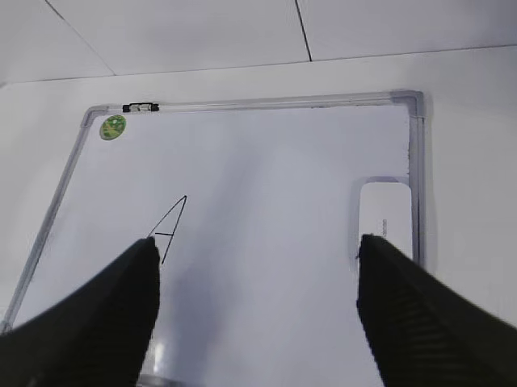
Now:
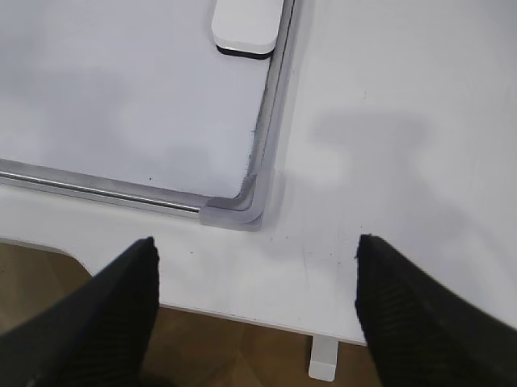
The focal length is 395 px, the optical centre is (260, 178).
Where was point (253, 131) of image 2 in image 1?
hidden
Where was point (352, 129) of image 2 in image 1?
hidden
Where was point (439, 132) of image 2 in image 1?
out of view
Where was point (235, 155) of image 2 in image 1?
out of view
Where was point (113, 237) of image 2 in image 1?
out of view
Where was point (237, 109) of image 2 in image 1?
hidden
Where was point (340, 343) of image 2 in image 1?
out of view
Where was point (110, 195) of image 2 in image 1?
out of view
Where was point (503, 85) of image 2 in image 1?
out of view
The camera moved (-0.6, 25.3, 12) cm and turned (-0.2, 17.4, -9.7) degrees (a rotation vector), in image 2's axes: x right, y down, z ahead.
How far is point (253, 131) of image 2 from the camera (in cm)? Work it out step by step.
Match in image 1: hidden, so can't triangulate
Estimated depth ≈ 33.9 cm
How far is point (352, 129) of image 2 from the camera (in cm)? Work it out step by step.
Match in image 1: hidden, so can't triangulate
Estimated depth ≈ 35.7 cm
